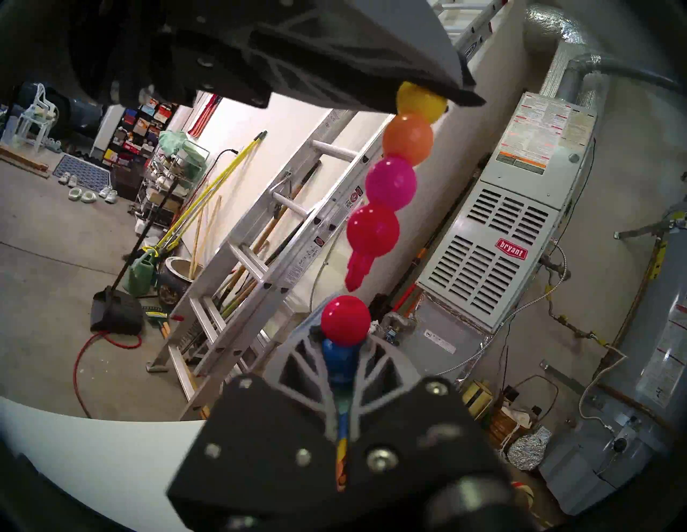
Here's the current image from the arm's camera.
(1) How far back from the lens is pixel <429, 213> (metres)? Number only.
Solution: 1.48
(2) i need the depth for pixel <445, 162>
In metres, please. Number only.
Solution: 1.34
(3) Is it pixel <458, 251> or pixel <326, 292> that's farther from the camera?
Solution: pixel <326, 292>
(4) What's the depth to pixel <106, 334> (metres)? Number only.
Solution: 1.20
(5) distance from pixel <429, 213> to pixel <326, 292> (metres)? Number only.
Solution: 0.74
